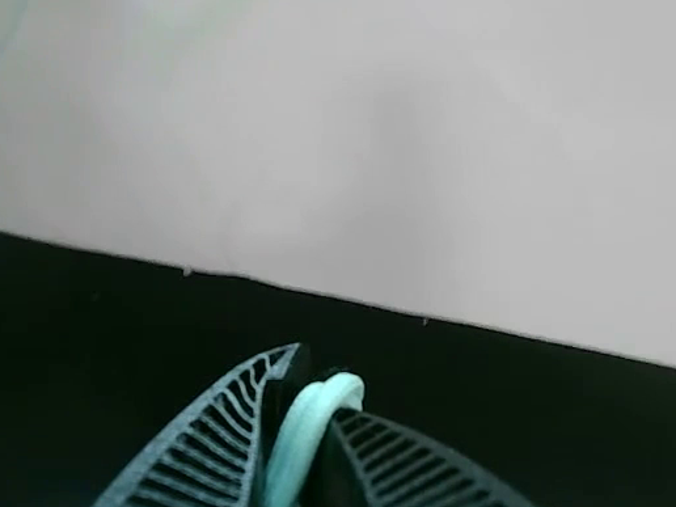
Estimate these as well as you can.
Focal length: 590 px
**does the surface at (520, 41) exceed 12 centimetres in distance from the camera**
yes

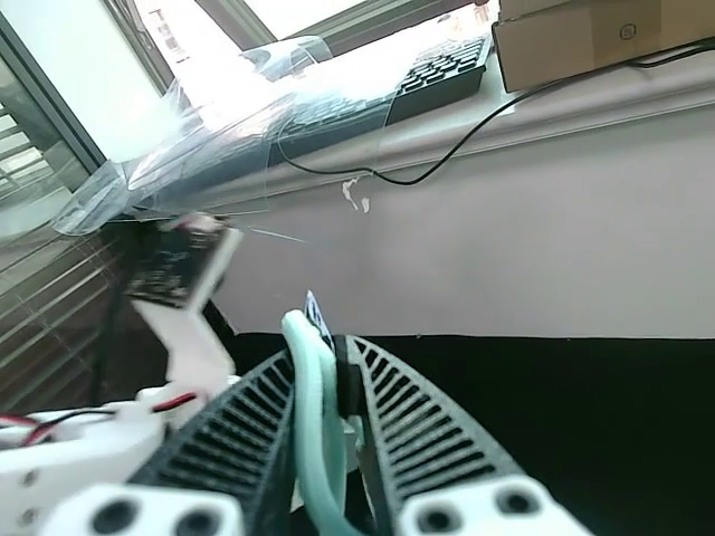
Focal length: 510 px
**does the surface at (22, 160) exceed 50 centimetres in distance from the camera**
yes

